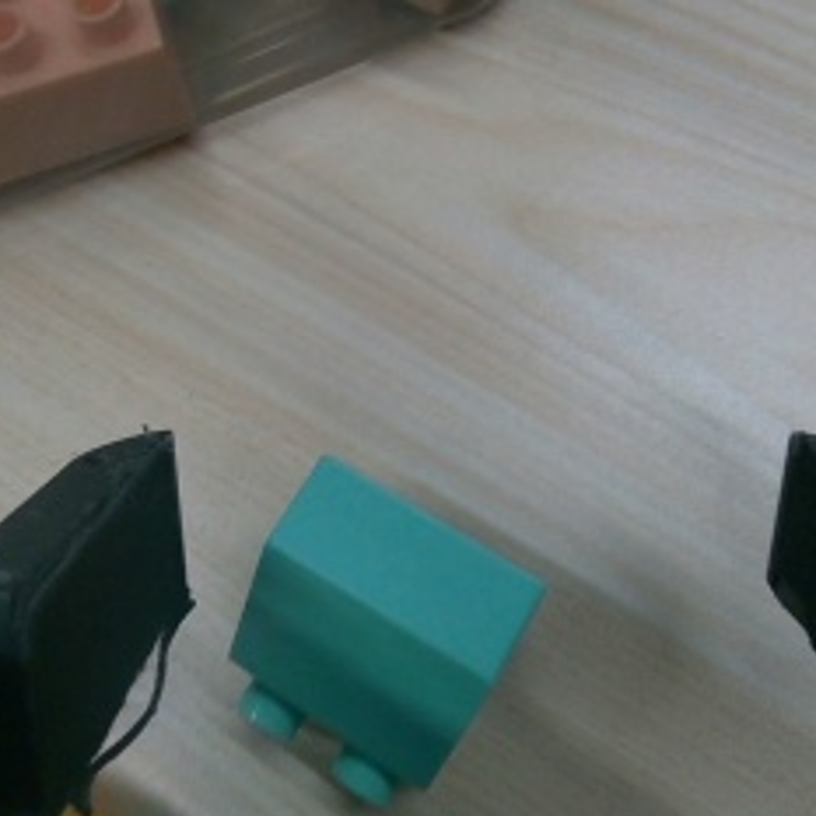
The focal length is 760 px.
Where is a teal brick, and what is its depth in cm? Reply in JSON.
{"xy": [390, 618], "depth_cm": 9.5}
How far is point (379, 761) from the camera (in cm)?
10.4
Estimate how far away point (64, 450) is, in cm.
13.0
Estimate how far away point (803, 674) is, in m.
0.113
